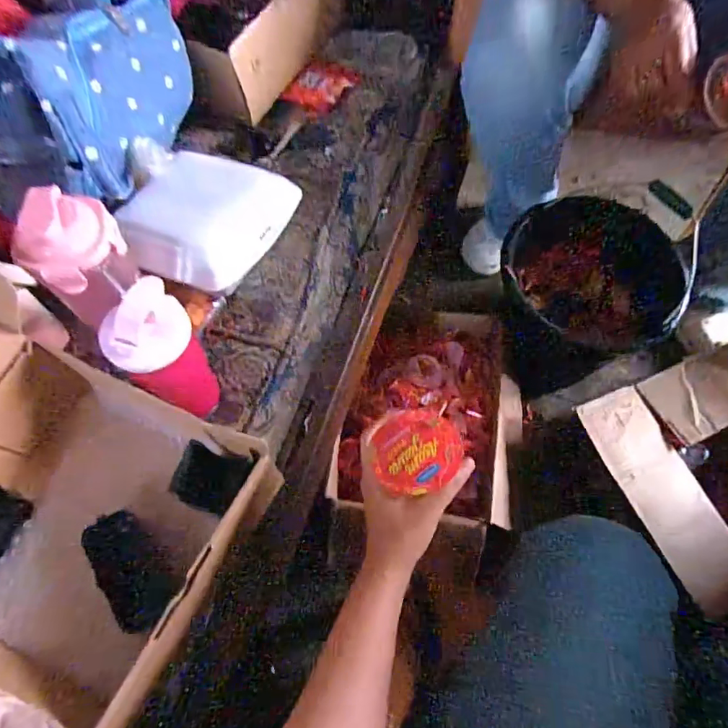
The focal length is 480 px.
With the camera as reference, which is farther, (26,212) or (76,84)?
(76,84)

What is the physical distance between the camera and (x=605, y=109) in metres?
0.74

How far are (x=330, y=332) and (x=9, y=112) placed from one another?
0.38 meters

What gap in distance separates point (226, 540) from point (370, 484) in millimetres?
132

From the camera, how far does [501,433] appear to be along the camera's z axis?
2.392ft

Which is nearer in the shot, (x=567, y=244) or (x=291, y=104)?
(x=291, y=104)

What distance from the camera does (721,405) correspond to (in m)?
0.71

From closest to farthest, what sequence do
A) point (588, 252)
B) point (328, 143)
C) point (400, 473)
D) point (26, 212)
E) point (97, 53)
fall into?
point (400, 473), point (26, 212), point (97, 53), point (328, 143), point (588, 252)

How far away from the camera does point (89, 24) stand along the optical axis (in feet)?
1.90

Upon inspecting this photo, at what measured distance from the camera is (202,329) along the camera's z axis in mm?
580

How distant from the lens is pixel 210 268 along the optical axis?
54.6cm

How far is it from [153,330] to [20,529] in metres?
0.25

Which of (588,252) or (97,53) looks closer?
(97,53)

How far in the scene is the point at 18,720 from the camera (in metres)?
0.32

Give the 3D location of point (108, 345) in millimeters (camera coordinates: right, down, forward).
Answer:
(-221, -12, 431)

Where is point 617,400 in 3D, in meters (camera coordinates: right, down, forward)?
(0.389, 0.060, 0.729)

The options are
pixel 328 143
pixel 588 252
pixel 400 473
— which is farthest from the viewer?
pixel 588 252

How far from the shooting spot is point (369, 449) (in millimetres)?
380

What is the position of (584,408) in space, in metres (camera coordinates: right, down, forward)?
(0.333, 0.073, 0.717)

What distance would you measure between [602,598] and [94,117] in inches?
31.37

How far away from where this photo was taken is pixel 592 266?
840 millimetres

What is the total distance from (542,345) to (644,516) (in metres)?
0.36

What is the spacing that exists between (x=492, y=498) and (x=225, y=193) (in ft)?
1.75
